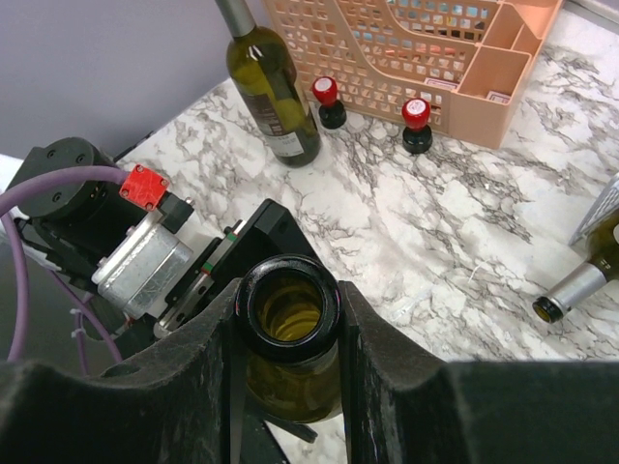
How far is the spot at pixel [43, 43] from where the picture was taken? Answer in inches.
23.0 in

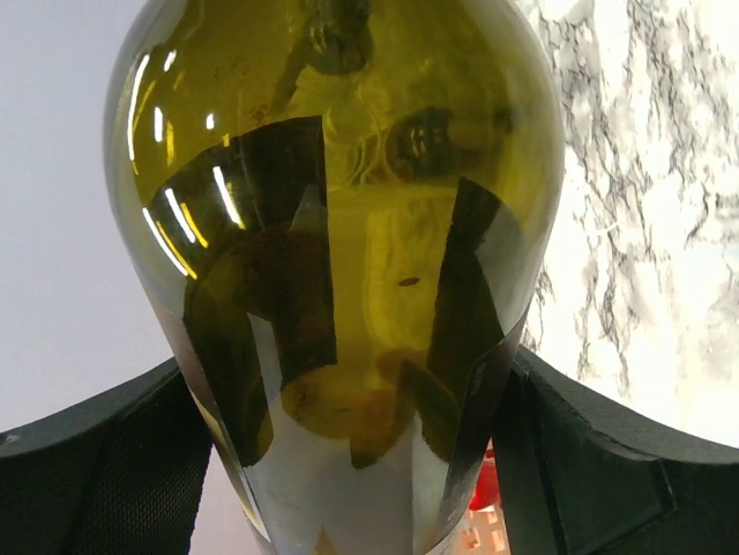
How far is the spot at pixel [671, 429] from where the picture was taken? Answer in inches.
3.1 in

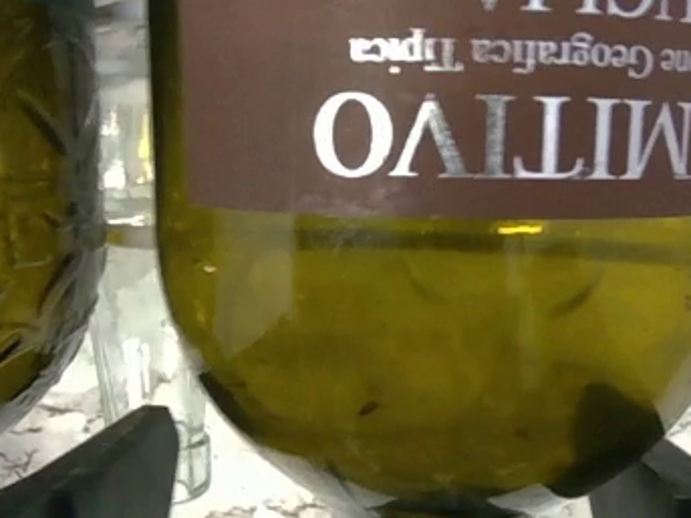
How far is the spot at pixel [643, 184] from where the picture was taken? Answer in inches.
3.1 in

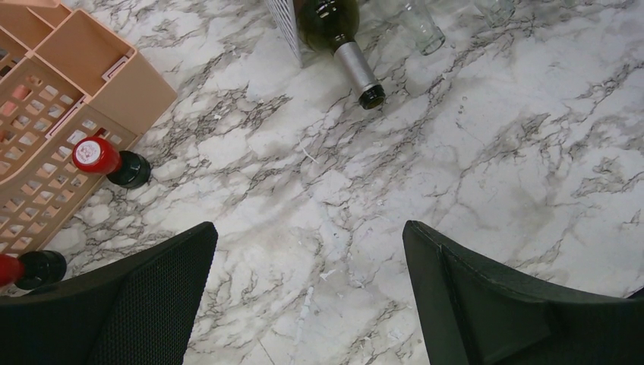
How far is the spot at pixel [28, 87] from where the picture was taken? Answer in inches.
13.0 in

